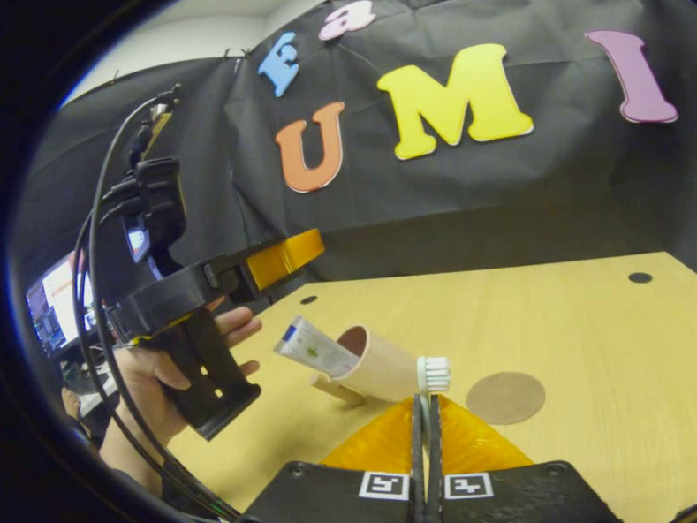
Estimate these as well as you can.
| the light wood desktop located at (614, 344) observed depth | 23.0 cm |
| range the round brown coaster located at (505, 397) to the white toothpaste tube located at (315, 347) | 21.9 cm |
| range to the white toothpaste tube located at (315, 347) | 27.3 cm |
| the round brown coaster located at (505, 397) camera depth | 24.9 cm |
